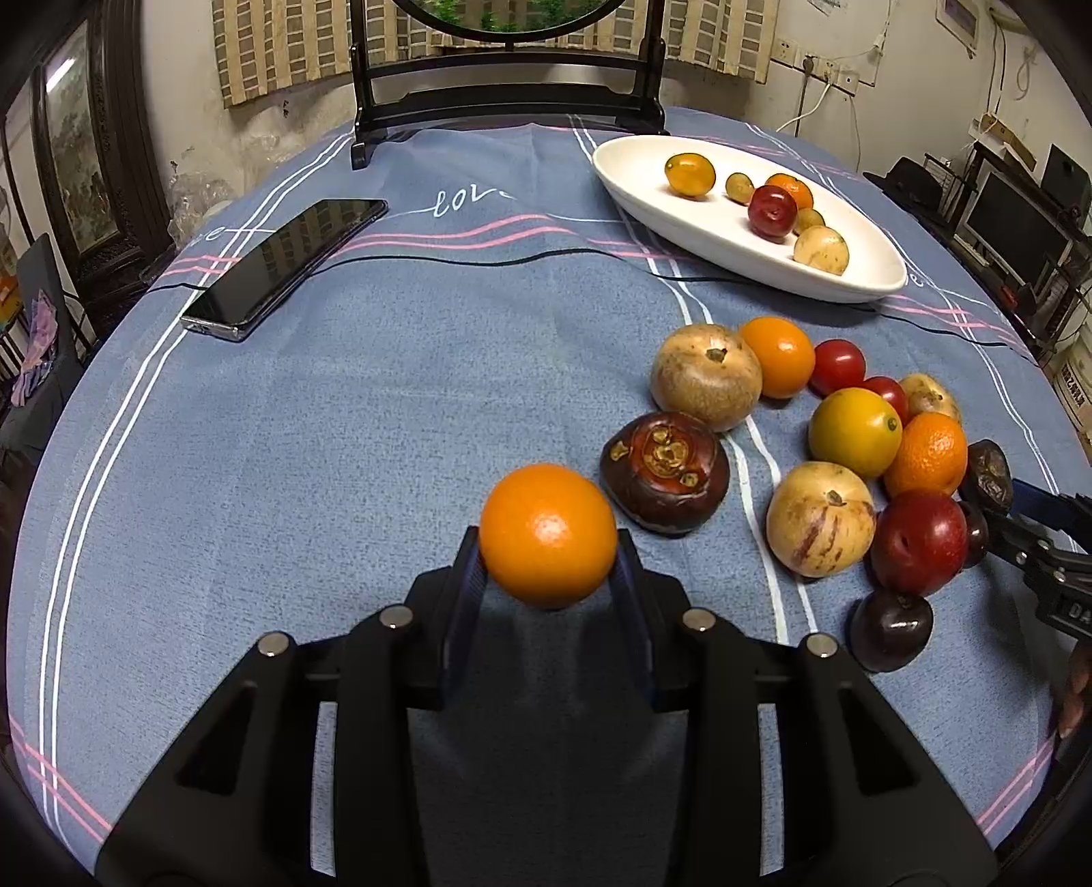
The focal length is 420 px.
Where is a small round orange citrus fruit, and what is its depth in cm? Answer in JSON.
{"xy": [548, 534], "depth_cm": 9.6}
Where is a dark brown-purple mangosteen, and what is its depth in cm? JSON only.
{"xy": [666, 471], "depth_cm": 12.3}
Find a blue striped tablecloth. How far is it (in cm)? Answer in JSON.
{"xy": [342, 444], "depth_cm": 14.5}
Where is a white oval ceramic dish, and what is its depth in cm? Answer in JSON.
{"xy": [683, 233], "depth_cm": 20.1}
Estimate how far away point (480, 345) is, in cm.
17.7
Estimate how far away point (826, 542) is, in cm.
10.1
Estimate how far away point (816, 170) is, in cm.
39.1
